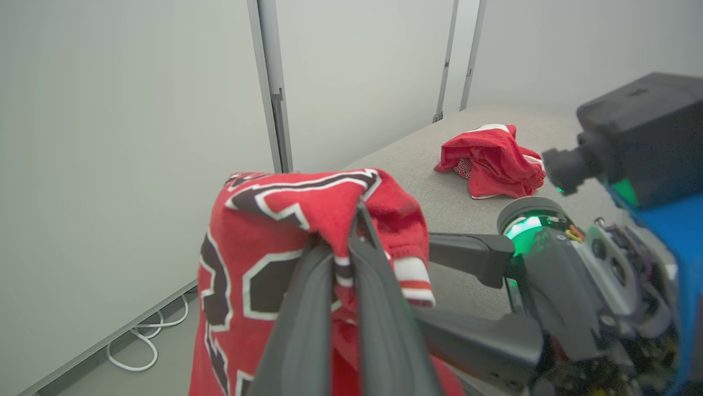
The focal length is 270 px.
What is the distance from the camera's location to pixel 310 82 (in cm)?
79.1

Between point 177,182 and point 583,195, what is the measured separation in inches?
33.05

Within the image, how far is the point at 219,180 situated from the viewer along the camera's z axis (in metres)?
0.669

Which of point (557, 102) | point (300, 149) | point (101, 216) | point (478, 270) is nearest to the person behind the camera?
point (478, 270)

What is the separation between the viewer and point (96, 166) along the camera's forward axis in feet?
1.538

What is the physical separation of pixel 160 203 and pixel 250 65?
38.1cm

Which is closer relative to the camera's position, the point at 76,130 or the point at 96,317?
the point at 76,130

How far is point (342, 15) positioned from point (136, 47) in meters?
0.556

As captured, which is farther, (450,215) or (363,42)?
(363,42)

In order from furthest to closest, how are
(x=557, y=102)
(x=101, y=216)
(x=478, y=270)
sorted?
1. (x=557, y=102)
2. (x=101, y=216)
3. (x=478, y=270)

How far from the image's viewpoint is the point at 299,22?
2.273ft

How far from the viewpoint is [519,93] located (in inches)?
47.44

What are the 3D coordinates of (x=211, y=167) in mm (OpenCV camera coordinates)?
(-340, -56, 645)

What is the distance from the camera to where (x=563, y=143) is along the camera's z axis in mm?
691

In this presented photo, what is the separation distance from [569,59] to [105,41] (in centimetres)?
143.9

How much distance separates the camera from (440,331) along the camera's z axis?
9.8 cm

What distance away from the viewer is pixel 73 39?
39.2 centimetres

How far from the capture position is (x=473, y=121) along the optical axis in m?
0.910

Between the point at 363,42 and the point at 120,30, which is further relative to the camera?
the point at 363,42

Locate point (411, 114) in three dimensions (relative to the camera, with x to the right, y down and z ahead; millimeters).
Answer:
(300, -379, 1330)

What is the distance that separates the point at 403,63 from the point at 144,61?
3.024ft

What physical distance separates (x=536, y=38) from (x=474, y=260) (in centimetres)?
134.4

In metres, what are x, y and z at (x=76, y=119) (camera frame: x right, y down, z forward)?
(-0.462, -0.120, 0.426)
